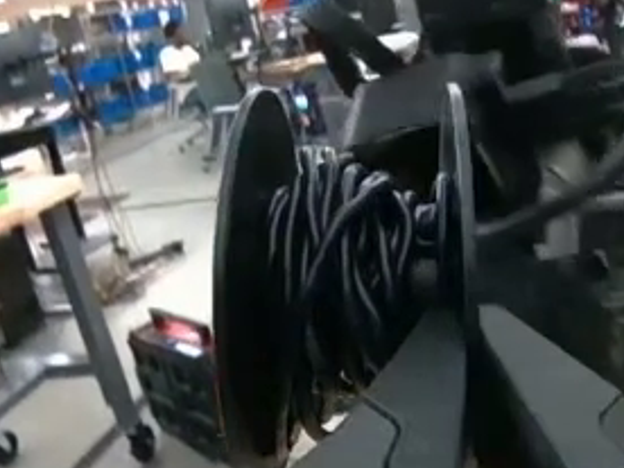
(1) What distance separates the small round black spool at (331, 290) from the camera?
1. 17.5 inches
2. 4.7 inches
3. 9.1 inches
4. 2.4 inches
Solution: 2. 4.7 inches
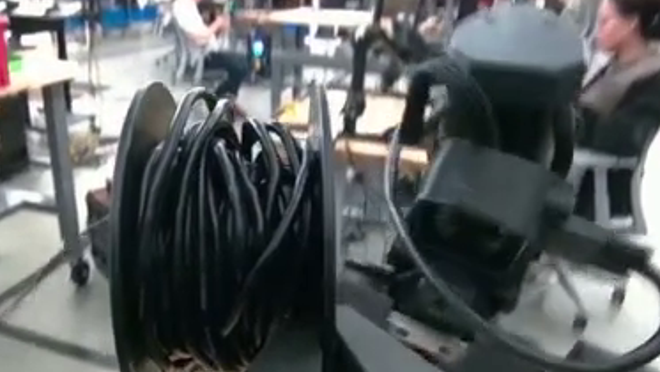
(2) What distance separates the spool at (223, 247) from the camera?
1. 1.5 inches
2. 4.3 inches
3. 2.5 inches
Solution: 2. 4.3 inches
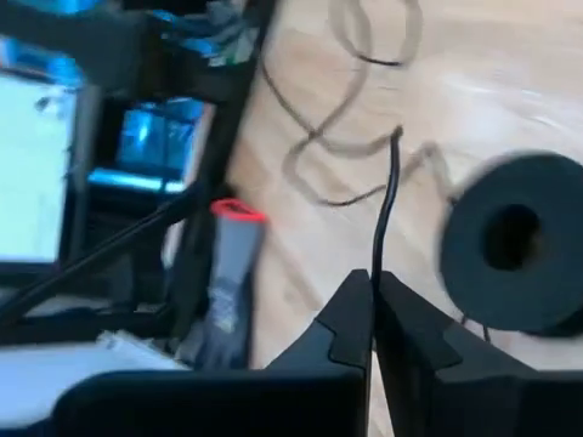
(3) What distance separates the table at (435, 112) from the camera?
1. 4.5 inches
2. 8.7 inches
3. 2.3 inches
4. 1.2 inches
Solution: 2. 8.7 inches
